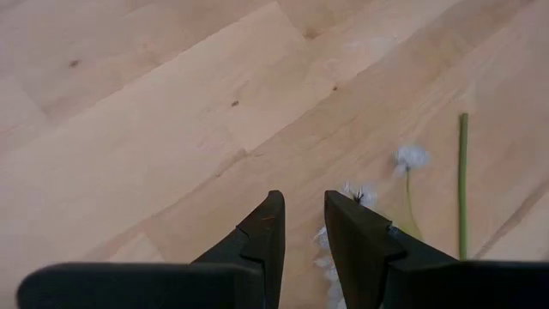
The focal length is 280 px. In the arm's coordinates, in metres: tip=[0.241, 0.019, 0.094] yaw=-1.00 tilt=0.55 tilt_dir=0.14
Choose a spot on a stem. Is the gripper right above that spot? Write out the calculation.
Stem: at (464, 117)
Where the gripper would land: (255, 201)
Offset right in the image ~ 0.195 m
Offset up in the image ~ 0.077 m
Image right, in the arm's axes = (cos(yaw), sin(yaw)) = (cos(-1.00), sin(-1.00)) = (0.540, -0.841)
Image up, in the arm's axes = (-sin(yaw), cos(yaw)) = (0.841, 0.540)
Move = offset right * image right + offset up * image up = 0.195 * (0.540, -0.841) + 0.077 * (0.841, 0.540) = (0.170, -0.122) m
Goal = tip + move = (0.241, 0.019) + (0.170, -0.122) = (0.411, -0.103) m
Length of the move = sqrt(0.170**2 + (-0.122)**2) = 0.209 m
Lined up (within 0.02 m)? 0.209 >= 0.02, so no
